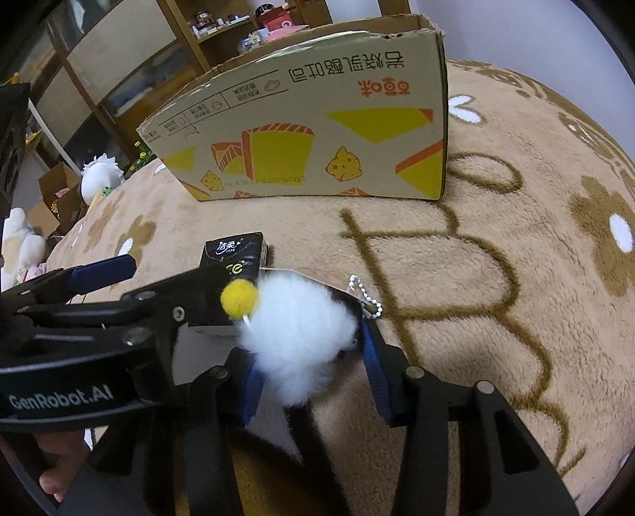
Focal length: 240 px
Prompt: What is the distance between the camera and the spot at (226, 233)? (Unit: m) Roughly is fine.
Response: 0.19 m

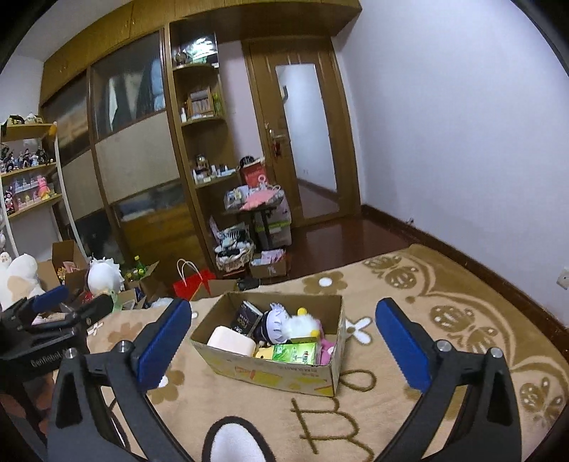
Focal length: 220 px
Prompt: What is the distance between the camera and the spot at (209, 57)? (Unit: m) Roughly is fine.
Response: 1.19 m

